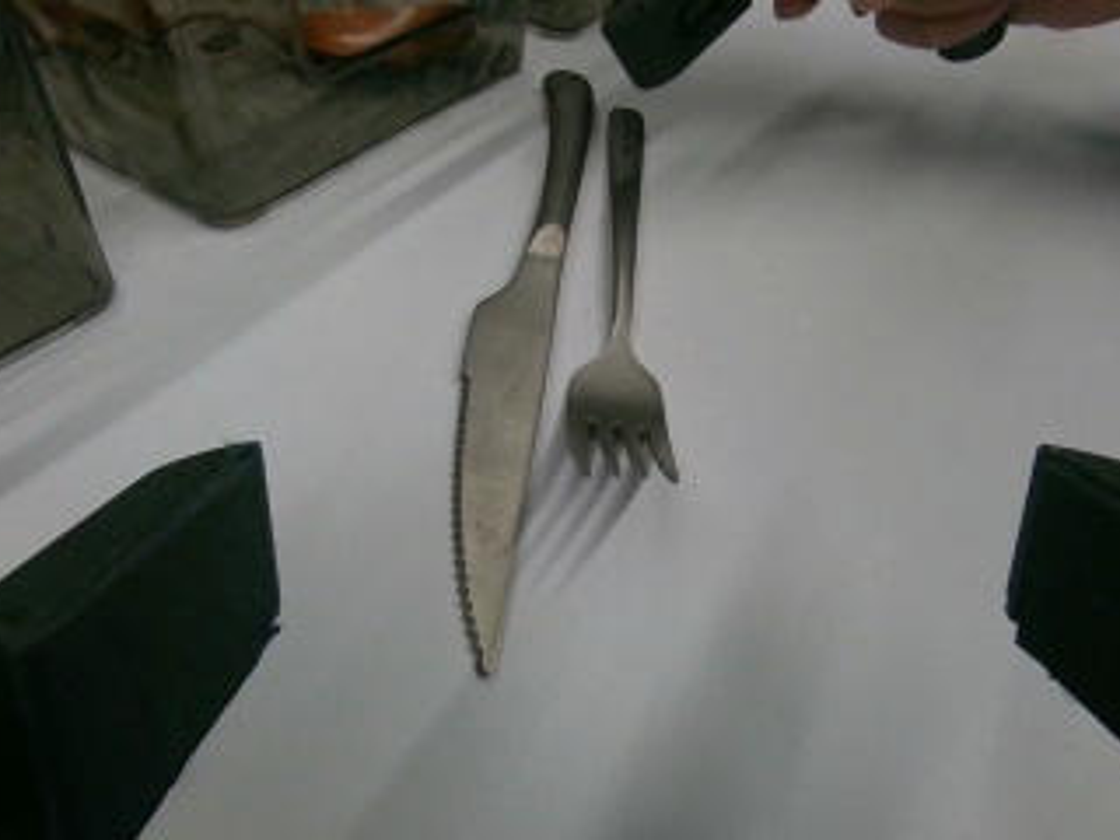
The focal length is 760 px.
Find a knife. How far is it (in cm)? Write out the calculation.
Pixel: (505, 365)
Edge pixels: (463, 362), (545, 376)
Size in pixels = sqrt((545 - 463)**2 + (376 - 362)**2) = 83 px
True size ~ 2.0 cm
Depth = focal length * true size / size in pixels = 760 * 2.0 / 83 = 18.3 cm
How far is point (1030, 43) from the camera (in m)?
0.384
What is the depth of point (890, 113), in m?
0.311
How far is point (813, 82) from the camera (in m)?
0.321
